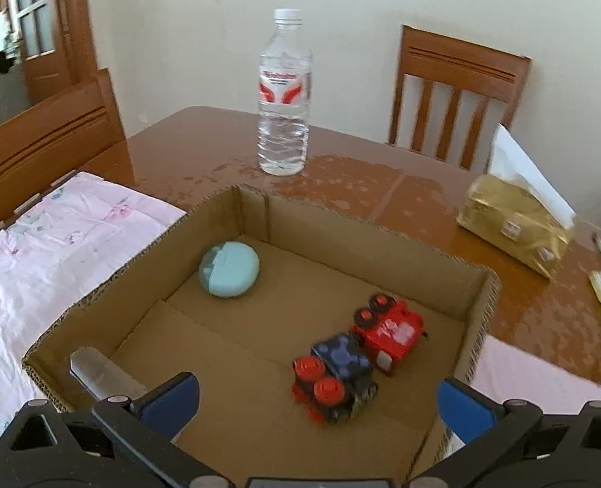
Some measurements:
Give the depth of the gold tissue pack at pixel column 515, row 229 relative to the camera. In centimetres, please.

Estimated at 35.6 cm.

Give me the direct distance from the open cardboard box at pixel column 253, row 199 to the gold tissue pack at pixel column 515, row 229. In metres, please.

It comes to 0.276 m.

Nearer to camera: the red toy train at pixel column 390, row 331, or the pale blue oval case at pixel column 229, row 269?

The red toy train, it seems.

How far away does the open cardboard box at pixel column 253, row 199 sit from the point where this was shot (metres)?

Maybe 0.343 m.

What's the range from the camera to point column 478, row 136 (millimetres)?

Around 998 mm.

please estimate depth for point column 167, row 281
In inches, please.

About 12.1 in.

